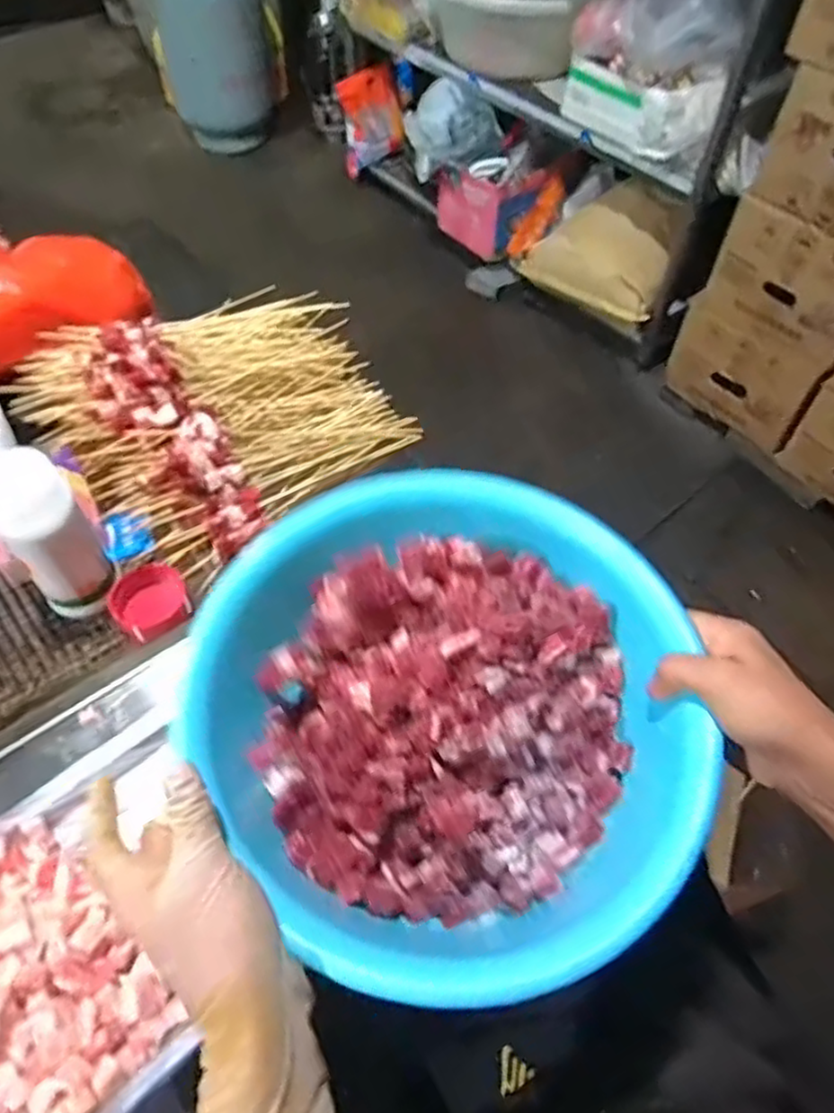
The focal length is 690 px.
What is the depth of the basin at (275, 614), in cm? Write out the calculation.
Endpoints: (171, 740), (724, 740)
True size ≈ 34.0 cm
Apparent size = 724 − 171 = 553 px
Depth = focal length × true size ÷ apparent size = 690 × 34.0 ÷ 553 = 42.4 cm
